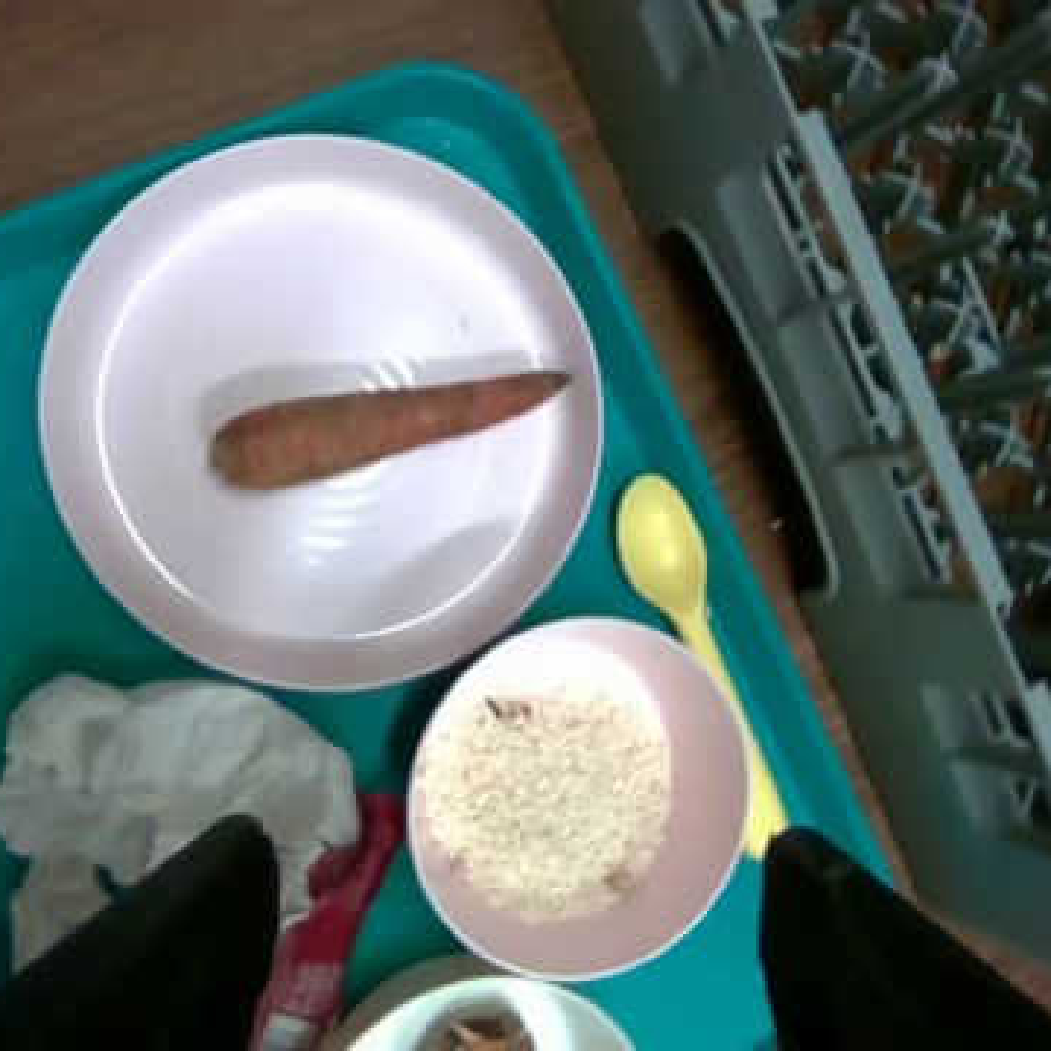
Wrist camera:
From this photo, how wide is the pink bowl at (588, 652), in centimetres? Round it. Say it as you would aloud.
twelve centimetres
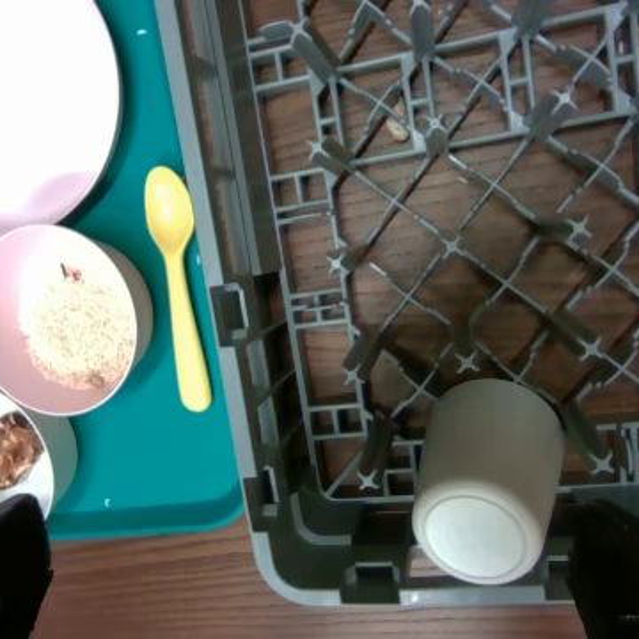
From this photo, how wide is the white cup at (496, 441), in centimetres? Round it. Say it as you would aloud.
six centimetres
